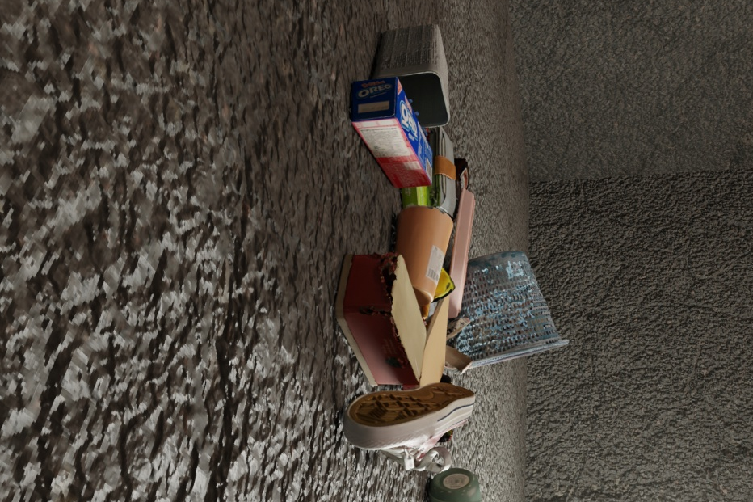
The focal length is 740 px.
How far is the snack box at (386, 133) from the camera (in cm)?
93.2
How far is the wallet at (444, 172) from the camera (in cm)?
116.7
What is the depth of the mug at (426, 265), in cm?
100.8
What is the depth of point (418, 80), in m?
0.937
